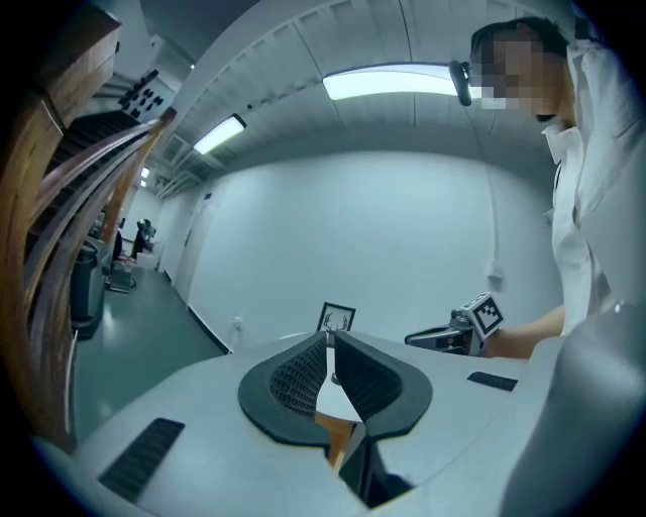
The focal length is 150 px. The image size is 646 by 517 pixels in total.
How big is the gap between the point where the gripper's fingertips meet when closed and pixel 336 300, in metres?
0.882

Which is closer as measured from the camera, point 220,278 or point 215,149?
point 220,278

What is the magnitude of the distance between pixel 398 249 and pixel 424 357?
92.1cm

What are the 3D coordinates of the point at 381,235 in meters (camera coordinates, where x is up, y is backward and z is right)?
(0.140, -0.953, 0.348)

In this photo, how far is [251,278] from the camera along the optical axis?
1285mm

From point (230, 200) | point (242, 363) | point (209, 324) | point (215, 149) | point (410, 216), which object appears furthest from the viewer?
point (215, 149)

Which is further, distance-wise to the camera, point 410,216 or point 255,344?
point 255,344

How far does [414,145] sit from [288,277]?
4.929 ft

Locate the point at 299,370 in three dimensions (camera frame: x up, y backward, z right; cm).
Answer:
(-6.3, -7.3, -1.5)

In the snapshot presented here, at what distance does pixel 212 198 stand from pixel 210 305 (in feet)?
5.824

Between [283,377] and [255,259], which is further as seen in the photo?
[255,259]

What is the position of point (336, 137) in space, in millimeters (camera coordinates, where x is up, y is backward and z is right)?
(1252, -1357, 98)

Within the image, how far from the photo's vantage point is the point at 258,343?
110.0cm

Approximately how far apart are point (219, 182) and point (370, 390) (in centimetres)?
315.7

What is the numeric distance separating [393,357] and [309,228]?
1.154 m

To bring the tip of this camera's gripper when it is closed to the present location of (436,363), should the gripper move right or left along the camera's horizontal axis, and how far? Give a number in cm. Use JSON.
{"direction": "right", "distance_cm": 4.5}

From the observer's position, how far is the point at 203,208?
7.155 ft

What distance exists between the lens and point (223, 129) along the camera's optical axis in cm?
120.2

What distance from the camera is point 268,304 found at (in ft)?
3.771

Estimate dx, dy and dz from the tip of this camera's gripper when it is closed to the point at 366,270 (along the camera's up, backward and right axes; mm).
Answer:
(-26, -826, 240)

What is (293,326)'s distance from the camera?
102.7cm

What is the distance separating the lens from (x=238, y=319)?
1223mm

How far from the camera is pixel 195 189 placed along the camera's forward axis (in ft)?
9.010

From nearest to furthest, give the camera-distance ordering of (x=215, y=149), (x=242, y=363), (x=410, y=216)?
(x=242, y=363)
(x=410, y=216)
(x=215, y=149)

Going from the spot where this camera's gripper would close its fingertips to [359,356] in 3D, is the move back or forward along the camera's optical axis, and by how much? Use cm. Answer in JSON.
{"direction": "back", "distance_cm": 3.3}

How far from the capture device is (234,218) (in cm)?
163.6

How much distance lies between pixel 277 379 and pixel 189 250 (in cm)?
301.4
